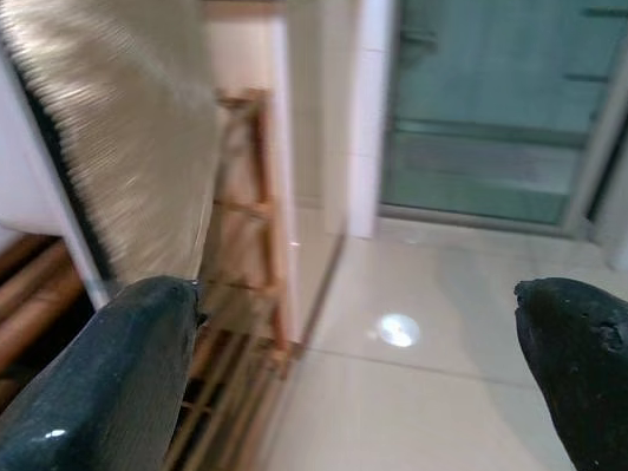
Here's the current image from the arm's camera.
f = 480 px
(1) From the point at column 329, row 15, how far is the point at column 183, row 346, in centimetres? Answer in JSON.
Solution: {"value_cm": 85.8}
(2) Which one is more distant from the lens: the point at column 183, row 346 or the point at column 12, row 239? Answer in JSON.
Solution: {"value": "point at column 12, row 239"}
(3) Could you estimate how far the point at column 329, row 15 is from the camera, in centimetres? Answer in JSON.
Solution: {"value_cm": 84.6}
